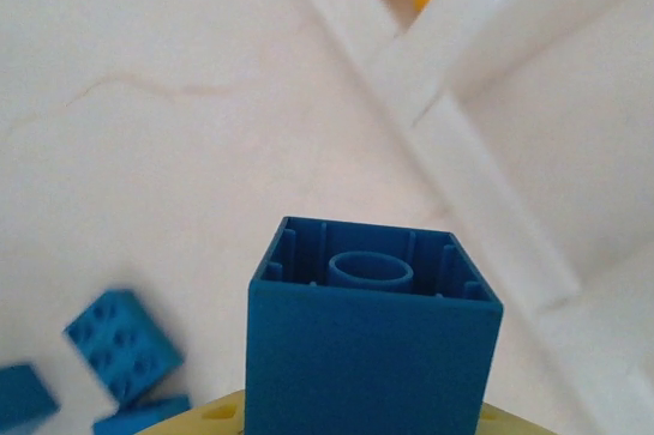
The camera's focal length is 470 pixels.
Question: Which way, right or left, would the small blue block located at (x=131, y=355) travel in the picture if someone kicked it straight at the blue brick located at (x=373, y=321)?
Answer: right

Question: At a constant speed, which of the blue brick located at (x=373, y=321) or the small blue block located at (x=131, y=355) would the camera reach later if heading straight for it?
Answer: the small blue block

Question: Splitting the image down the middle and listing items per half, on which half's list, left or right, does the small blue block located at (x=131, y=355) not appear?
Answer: right

